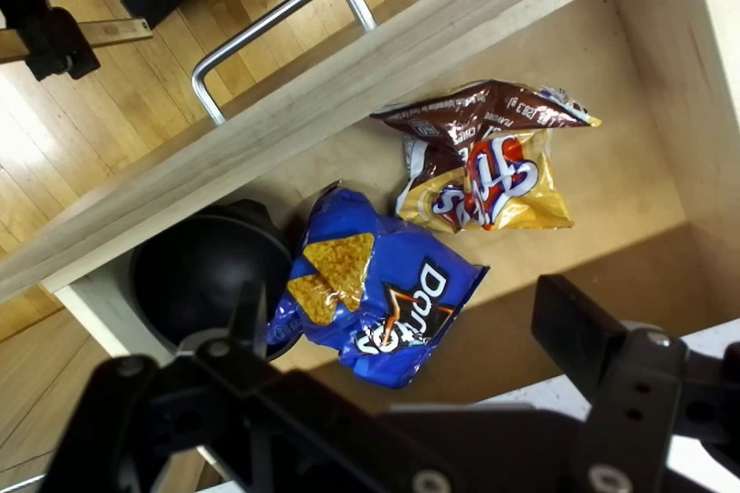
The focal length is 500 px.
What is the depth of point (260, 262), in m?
0.34
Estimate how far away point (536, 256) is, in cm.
35.5
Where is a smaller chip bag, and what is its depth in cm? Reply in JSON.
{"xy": [476, 131], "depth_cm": 26.1}
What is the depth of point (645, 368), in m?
0.10
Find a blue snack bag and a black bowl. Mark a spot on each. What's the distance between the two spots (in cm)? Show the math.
Blue snack bag: at (381, 285), depth ≈ 28.4 cm
Black bowl: at (223, 248), depth ≈ 34.0 cm
Gap across the image ≈ 10.0 cm
Depth gap = 34.0 − 28.4 = 5.6 cm
Straight-line distance = √(gap across the image² + depth gap²) = √(10.0² + 5.6²) = 11.5 cm
